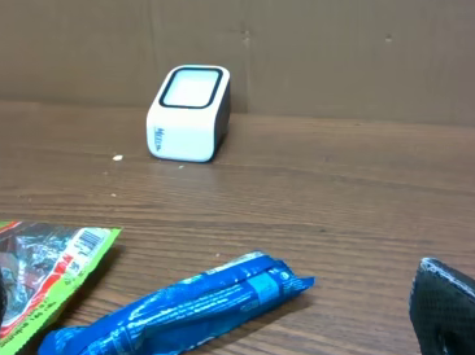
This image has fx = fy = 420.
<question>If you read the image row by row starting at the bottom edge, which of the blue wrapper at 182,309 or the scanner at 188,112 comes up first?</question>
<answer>The blue wrapper</answer>
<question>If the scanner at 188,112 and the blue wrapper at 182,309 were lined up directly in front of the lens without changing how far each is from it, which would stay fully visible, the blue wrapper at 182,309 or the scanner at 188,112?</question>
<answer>The blue wrapper</answer>
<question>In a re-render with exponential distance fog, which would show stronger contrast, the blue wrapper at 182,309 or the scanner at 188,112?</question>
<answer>The blue wrapper</answer>
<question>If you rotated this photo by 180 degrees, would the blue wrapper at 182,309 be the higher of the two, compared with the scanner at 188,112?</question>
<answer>Yes</answer>
